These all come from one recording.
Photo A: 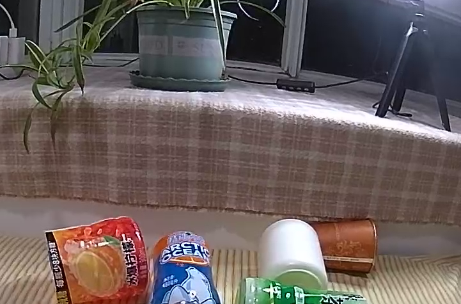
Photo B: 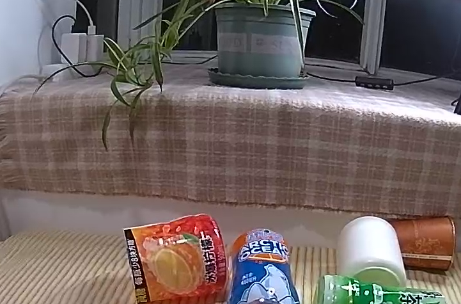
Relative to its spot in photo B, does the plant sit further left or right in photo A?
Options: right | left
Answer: left
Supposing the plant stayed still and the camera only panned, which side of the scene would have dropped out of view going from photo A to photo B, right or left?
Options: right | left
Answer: right
